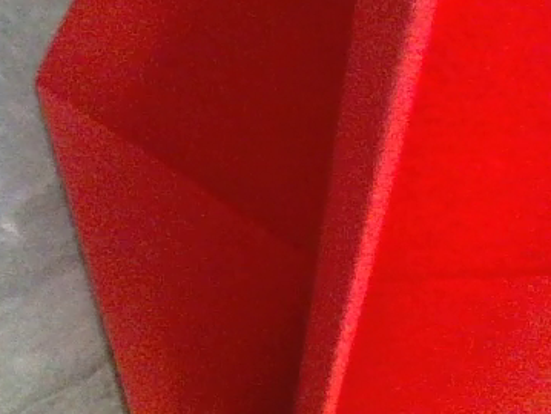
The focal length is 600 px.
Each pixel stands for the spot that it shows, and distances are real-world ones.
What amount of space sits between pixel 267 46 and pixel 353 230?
0.020 metres

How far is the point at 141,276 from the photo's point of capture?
0.193 ft

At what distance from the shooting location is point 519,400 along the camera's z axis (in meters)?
0.063

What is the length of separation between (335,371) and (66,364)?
0.105 feet

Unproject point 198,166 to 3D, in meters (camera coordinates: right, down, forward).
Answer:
(-0.007, -0.004, 0.055)

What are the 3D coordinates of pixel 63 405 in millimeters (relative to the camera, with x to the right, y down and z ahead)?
(-24, 22, 65)

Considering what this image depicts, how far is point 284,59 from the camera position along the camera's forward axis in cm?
5.4

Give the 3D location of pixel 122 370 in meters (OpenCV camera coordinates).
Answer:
(-0.017, 0.018, 0.066)

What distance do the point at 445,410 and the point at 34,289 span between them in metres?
0.045

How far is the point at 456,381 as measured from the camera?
6.3 centimetres

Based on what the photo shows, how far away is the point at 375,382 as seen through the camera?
2.56 inches

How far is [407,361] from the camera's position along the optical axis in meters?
0.063

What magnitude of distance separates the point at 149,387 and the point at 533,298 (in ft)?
0.137

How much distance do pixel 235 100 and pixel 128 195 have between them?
1.3cm

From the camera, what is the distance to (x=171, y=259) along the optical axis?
5.8cm

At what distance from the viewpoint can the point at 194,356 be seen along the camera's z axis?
6.3cm

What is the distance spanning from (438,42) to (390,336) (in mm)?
29

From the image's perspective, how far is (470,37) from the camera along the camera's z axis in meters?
0.056
